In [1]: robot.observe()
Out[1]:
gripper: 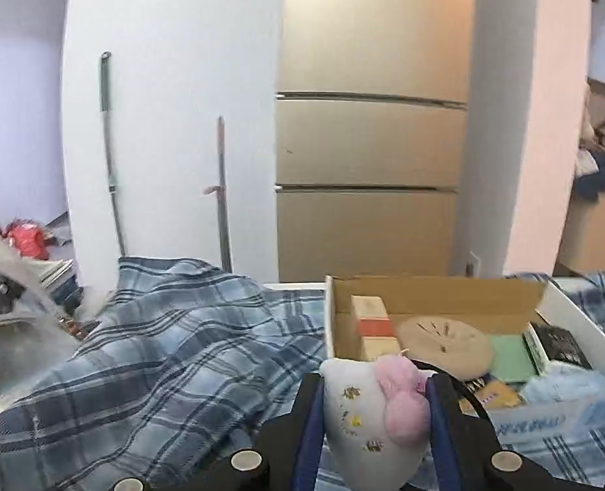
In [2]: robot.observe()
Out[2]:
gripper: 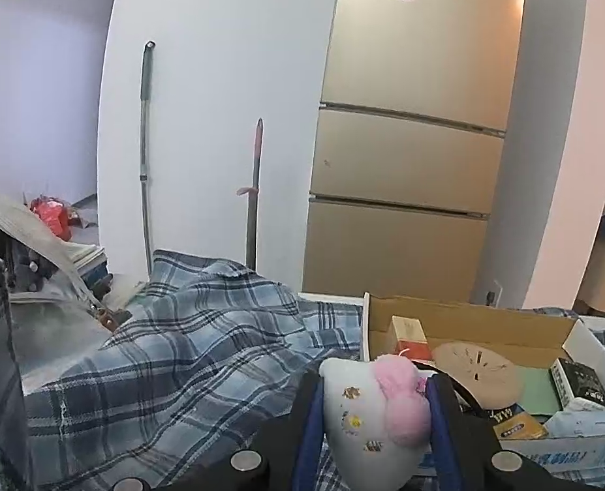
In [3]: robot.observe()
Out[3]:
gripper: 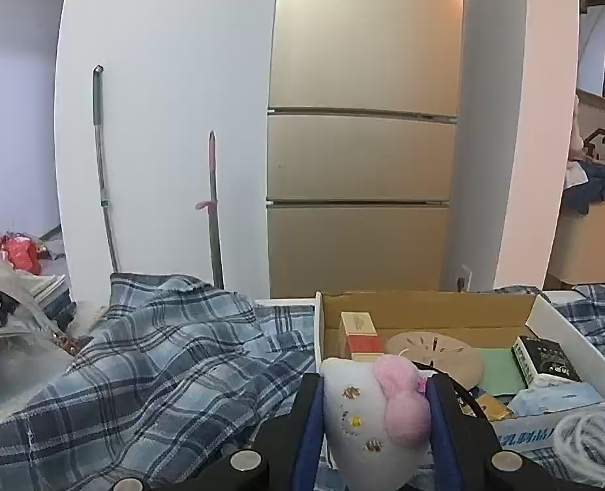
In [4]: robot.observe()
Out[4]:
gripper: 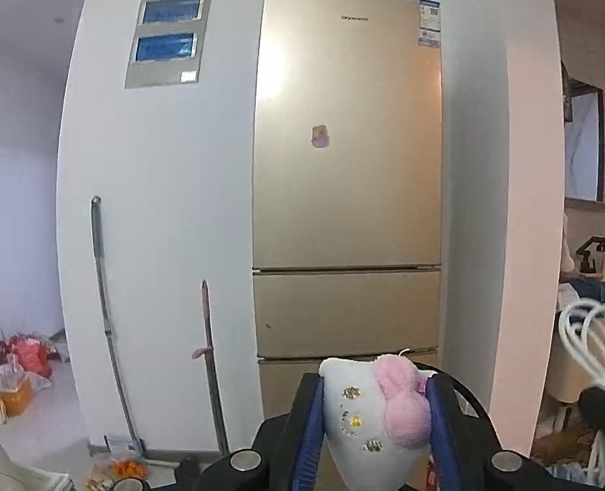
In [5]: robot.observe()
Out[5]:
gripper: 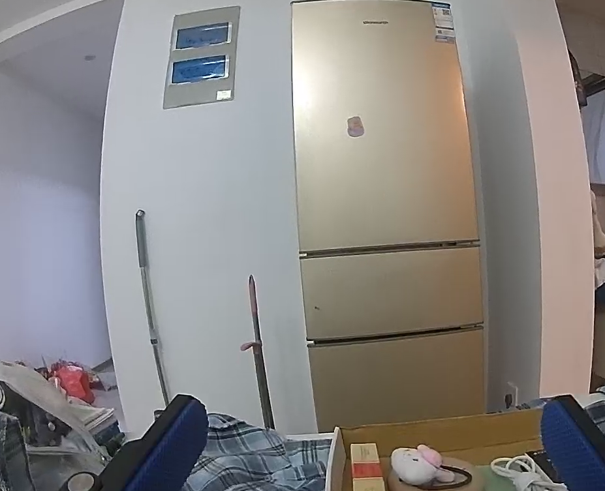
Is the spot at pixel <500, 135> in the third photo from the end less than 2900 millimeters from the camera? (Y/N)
Y
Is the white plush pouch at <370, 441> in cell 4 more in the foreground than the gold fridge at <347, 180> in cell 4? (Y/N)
Y
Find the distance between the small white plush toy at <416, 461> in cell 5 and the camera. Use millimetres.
260 millimeters
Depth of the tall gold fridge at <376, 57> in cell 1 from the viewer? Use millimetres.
965 millimeters
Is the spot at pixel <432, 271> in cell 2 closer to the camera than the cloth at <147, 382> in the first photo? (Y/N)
N
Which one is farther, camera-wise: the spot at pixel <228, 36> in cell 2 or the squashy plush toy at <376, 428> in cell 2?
the spot at pixel <228, 36> in cell 2
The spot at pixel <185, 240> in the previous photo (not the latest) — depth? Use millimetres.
1566 millimeters
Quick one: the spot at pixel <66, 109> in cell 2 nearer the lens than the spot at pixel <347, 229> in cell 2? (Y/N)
N
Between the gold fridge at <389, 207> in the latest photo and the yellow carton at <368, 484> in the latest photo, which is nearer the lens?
the yellow carton
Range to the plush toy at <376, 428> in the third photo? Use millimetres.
102 millimeters
